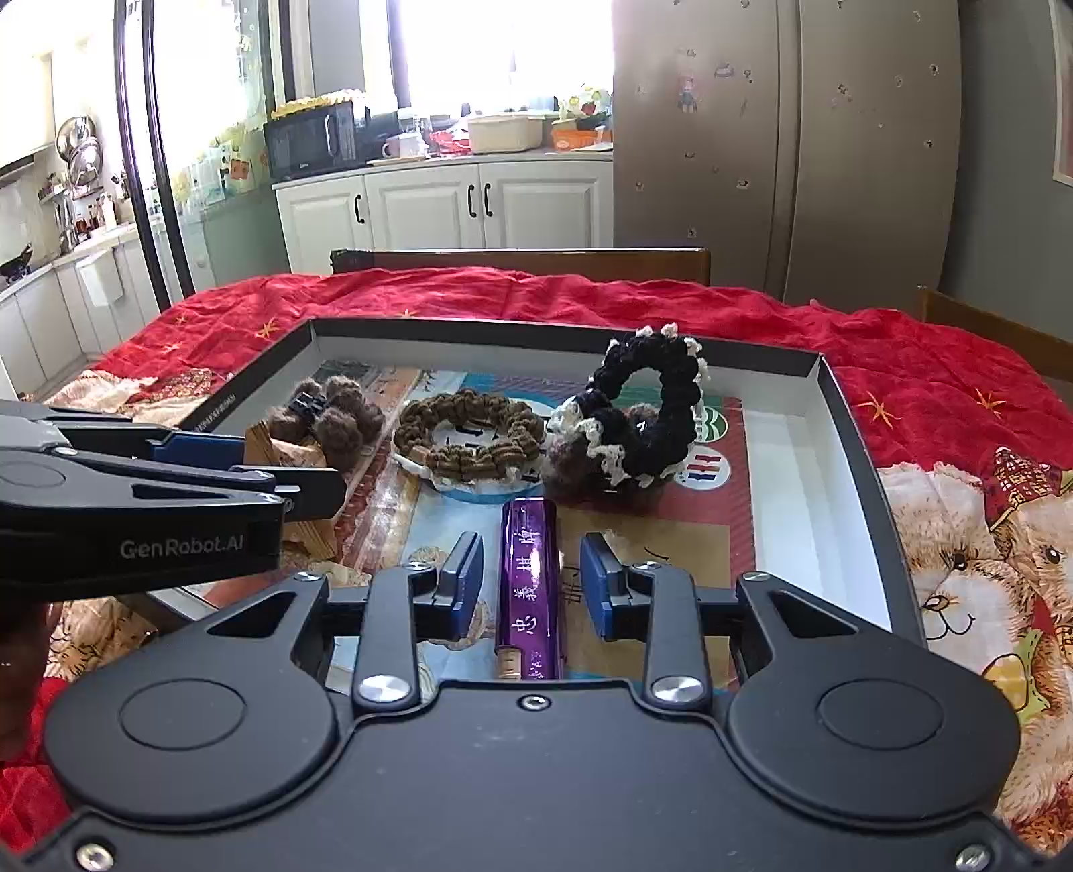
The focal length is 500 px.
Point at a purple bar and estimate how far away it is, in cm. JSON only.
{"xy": [532, 577], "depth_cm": 16.4}
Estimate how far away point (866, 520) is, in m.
0.158
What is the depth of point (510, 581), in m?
0.164
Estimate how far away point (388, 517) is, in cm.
20.6
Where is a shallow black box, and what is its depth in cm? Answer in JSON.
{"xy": [856, 461], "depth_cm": 17.7}
